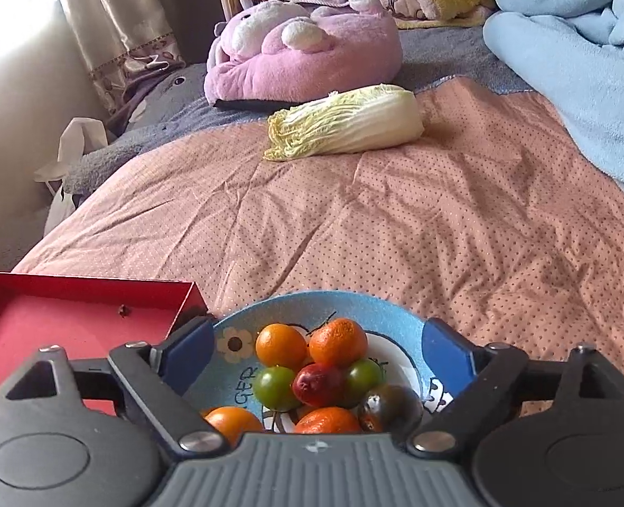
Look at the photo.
Operator: Estimate how far from the lens the bed near 425,228 is.
Robot: 346 millimetres
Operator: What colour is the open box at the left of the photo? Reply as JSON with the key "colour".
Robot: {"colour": "red"}
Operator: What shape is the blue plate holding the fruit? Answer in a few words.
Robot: Round
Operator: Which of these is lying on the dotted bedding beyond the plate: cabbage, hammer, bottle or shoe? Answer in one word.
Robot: Cabbage
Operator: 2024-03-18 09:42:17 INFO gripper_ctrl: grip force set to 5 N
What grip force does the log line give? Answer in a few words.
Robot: 5 N
